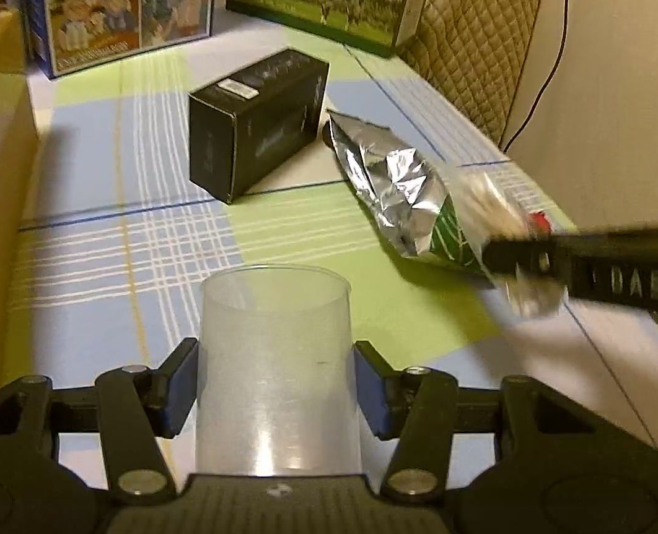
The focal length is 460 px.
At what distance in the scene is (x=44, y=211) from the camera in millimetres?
300

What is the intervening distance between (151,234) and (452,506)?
0.293m

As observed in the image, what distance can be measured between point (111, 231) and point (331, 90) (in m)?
0.302

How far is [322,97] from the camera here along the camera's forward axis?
0.384 meters

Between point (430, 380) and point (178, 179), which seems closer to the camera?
point (430, 380)

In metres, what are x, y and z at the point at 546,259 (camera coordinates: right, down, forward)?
(0.095, -0.002, 0.185)

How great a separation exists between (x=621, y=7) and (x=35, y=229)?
38.87 inches

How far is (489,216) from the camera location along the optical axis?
0.217m

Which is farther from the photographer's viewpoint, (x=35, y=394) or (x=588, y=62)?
(x=588, y=62)

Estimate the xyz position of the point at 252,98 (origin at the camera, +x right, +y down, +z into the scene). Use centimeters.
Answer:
(-5.2, -11.6, 30.2)

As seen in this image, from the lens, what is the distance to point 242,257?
31.0 cm

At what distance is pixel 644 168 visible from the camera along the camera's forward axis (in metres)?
0.732

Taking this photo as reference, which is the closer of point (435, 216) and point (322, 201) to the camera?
point (435, 216)

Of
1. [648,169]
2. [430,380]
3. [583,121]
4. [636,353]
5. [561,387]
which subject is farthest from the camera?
[583,121]

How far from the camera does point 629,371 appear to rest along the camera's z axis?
29.8 centimetres

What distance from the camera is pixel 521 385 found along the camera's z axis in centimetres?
9.3

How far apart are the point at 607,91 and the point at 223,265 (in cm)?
85.3

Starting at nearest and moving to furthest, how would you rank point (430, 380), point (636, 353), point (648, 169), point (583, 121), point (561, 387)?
point (430, 380)
point (561, 387)
point (636, 353)
point (648, 169)
point (583, 121)

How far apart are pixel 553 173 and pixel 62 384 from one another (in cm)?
101.2

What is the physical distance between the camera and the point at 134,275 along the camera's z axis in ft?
0.923

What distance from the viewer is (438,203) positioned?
1.060 feet

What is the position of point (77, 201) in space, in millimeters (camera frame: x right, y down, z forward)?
(-191, -49, 314)

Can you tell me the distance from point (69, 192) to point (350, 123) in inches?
9.54
